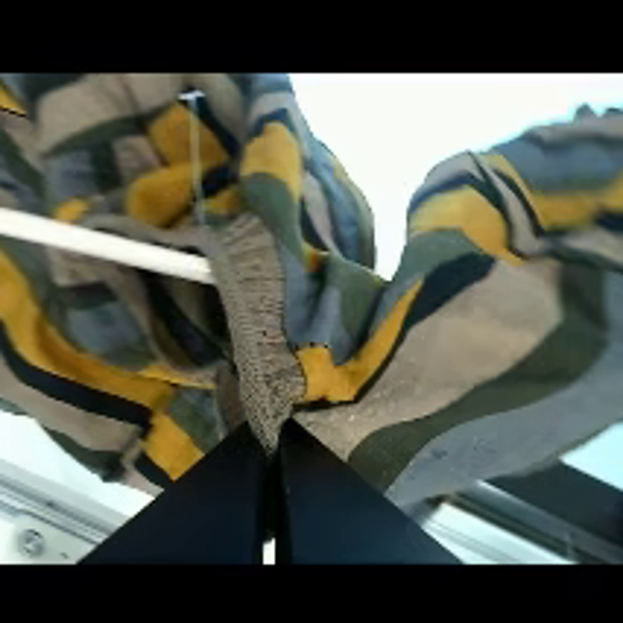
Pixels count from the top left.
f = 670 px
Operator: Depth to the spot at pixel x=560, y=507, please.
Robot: 471 mm
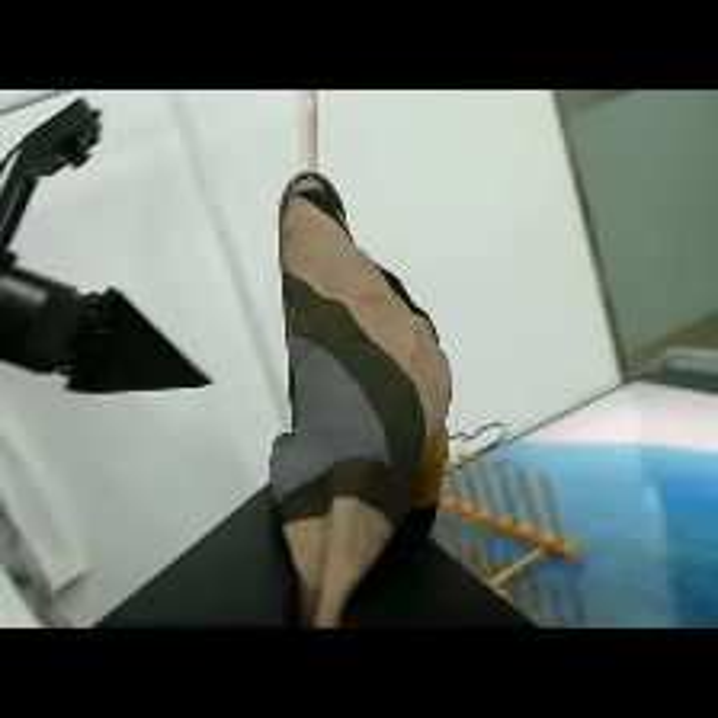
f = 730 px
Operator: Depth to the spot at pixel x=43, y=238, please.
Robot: 1119 mm
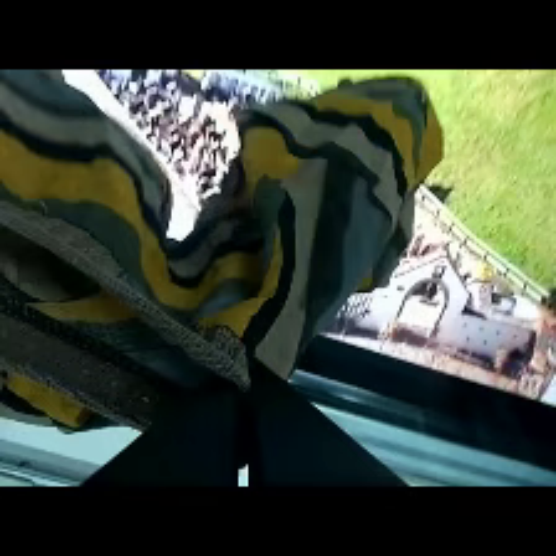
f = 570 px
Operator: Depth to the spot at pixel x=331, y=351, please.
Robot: 459 mm
